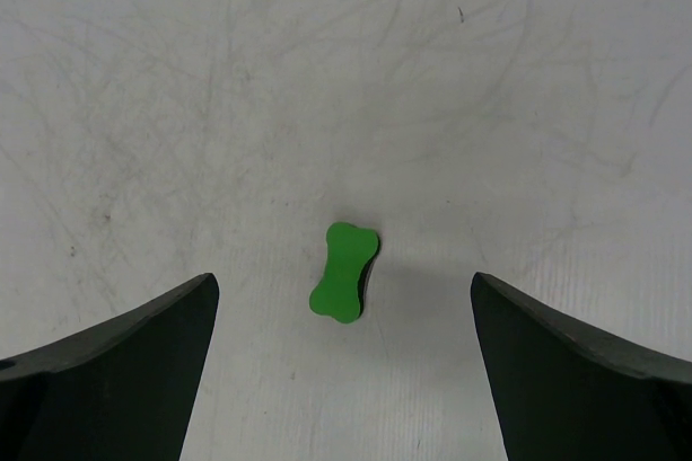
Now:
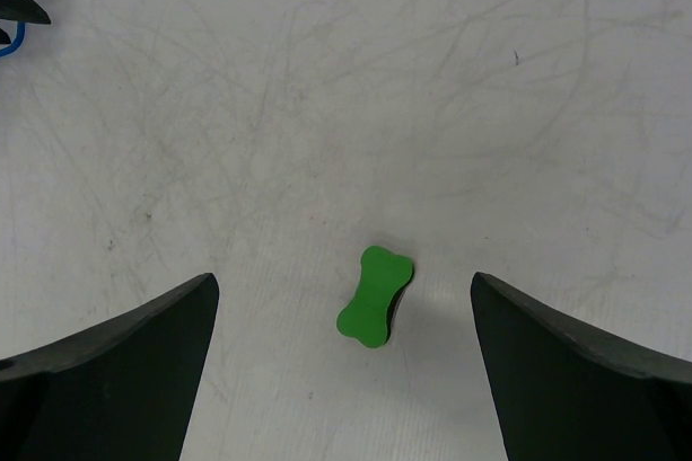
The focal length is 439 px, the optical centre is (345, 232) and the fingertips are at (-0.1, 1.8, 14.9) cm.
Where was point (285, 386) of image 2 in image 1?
[266, 370]
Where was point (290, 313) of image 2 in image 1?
[263, 299]
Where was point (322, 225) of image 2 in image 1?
[284, 207]
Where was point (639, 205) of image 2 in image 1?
[593, 153]
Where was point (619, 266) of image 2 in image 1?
[577, 215]
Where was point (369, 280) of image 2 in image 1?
[337, 257]
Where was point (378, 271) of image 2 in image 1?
[345, 247]
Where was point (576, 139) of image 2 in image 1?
[527, 92]
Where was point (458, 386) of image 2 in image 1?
[436, 346]
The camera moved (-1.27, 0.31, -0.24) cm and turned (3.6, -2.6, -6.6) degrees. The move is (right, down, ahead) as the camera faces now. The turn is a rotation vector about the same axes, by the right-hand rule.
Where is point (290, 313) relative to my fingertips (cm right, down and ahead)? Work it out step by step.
Match in image 1: (263, 299)
Lens distortion: small
Corrected for the turn = (263, 299) rotated by (-3.6, 2.6, 6.6) degrees = (274, 318)
Shift in x = 274 - 290 = -16 px
Pixels from centre = 274 - 345 = -71 px
Depth = (focal length × move right - pixels from centre × move ahead) / shift = (439 × (-1.27) - (-71) × (-0.24)) / (-16) = (-557.53 - 17.04) / (-16) = -574.57 / (-16) = 35.9 cm
Right of the camera = (x - centre x) × depth / focal length = (290 - 345) × 35.9 / 439 = -4.5 cm
Down from the camera = (y - centre y) × depth / focal length = (313 - 232) × 35.9 / 439 = 6.6 cm
Offset = (right, down, depth) - fingertips = (-4.5, 6.6, 35.9) - (-0.1, 1.8, 14.9) = (-4.4, 4.8, 21.0) cm
Would closing now pinch that exact spot? no
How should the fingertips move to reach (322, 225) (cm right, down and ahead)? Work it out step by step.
Match in image 1: (284, 207)
Lens distortion: small
Corrected for the turn = (284, 207) rotated by (-3.6, 2.6, 6.6) degrees = (306, 229)
Shift in x = 306 - 322 = -16 px
Pixels from centre = 306 - 345 = -39 px
Depth = (focal length × move right - pixels from centre × move ahead) / shift = (439 × (-1.27) - (-39) × (-0.24)) / (-16) = (-557.53 - 9.36) / (-16) = -566.89 / (-16) = 35.4 cm
Right of the camera = (x - centre x) × depth / focal length = (322 - 345) × 35.4 / 439 = -1.9 cm
Down from the camera = (y - centre y) × depth / focal length = (225 - 232) × 35.4 / 439 = -0.6 cm
Offset = (right, down, depth) - fingertips = (-1.9, -0.6, 35.4) - (-0.1, 1.8, 14.9) = (-1.8, -2.4, 20.5) cm
Would closing now pinch that exact spot? no
